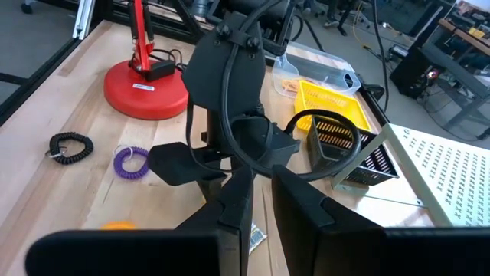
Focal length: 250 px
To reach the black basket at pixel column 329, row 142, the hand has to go right.
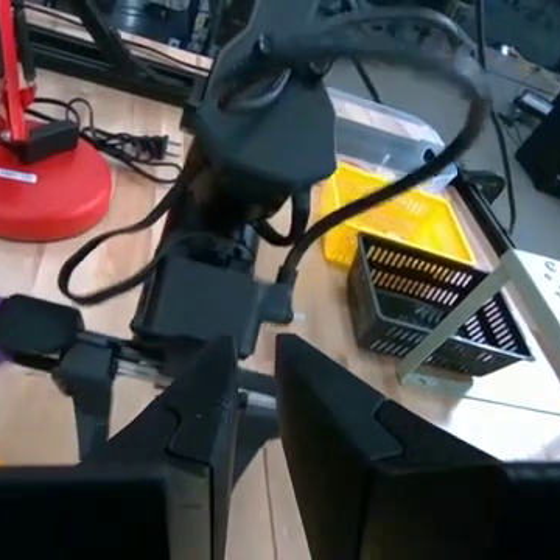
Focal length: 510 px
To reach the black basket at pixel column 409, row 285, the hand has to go right.
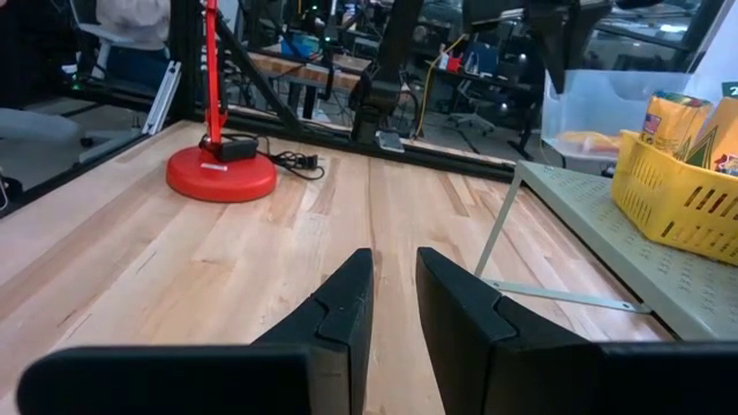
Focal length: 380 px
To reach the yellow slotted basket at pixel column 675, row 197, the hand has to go right.
